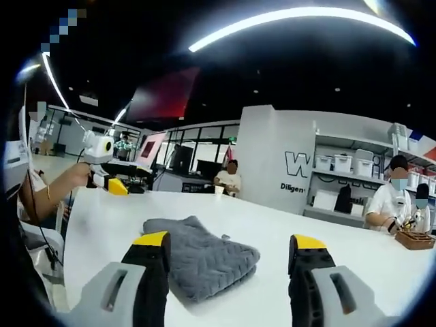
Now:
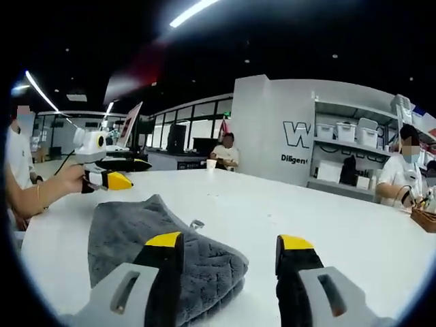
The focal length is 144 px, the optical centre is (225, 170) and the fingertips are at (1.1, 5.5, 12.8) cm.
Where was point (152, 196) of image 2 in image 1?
[190, 217]
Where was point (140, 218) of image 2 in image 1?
[185, 232]
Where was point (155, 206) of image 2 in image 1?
[194, 223]
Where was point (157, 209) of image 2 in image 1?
[195, 226]
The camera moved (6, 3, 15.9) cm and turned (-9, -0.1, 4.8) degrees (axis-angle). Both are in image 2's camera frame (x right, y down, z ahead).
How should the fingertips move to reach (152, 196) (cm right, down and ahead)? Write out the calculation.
Same point in image 1: (190, 217)
Lens distortion: too large to triangulate
Depth by eye: about 27.1 cm
Right of the camera: about -15.2 cm
Down from the camera: about 5.5 cm
Offset = (right, down, depth) - fingertips = (-15.2, 5.5, 27.1) - (1.1, 5.5, 12.8) = (-16.3, 0.0, 14.3) cm
Would closing now pinch that exact spot? no
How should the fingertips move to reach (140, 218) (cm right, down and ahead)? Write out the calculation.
Same point in image 1: (185, 232)
Lens distortion: too large to triangulate
Depth by eye: about 20.8 cm
Right of the camera: about -14.7 cm
Down from the camera: about 8.3 cm
Offset = (right, down, depth) - fingertips = (-14.7, 8.3, 20.8) - (1.1, 5.5, 12.8) = (-15.8, 2.8, 8.0) cm
Would closing now pinch that exact spot? no
